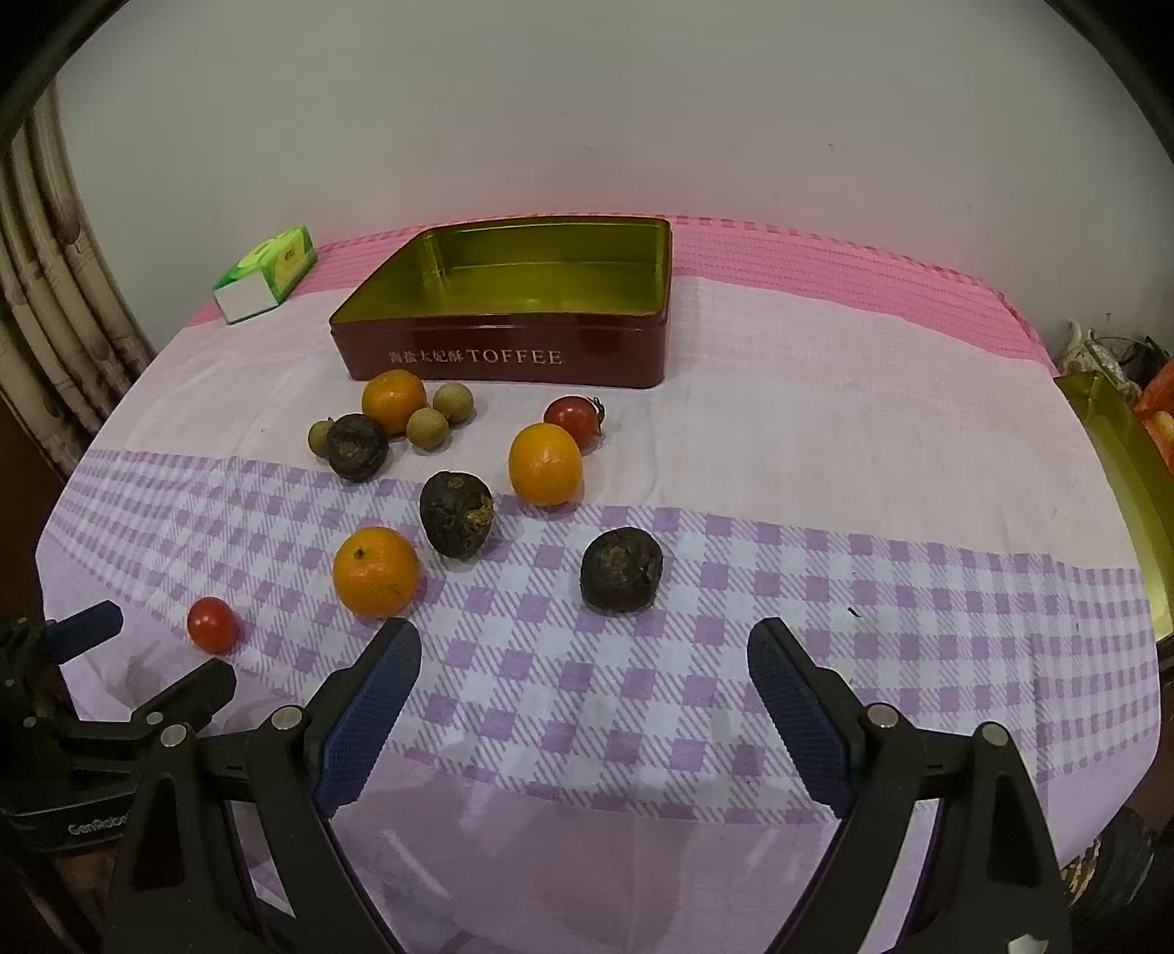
Query: What's the camera's distance to the orange at x=544, y=455 in centimetres? Round it. Just the number.
Result: 20
Query: Tell me if the orange at x=544, y=455 would slide into a 1.5 cm opening without touching the sides. True or false?
Result: false
Query: Roughly how far is the orange at x=544, y=455 from the cloth at x=858, y=455 in the actual scene in centimetres? Round it. Just the number.
Result: 18
